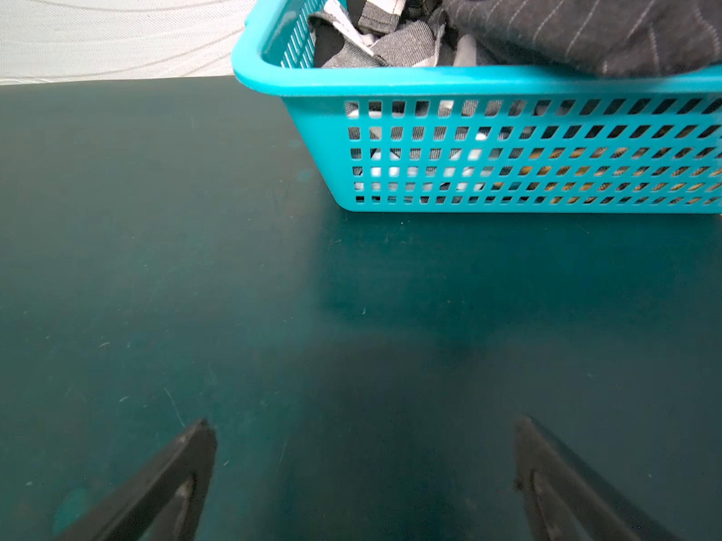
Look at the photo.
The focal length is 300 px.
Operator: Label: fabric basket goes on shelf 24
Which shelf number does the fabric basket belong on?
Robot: Shelf 24
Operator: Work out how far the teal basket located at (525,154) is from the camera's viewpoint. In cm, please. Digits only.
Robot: 17
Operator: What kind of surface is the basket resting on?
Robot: It sits on a smooth, dark green tabletop with some scratches and marks.
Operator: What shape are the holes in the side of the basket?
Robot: Small squares or rectangles
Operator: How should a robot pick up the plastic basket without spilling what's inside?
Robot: Grip it firmly by the rim and keep it level while lifting.
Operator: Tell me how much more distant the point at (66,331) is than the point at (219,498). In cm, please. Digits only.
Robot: 4
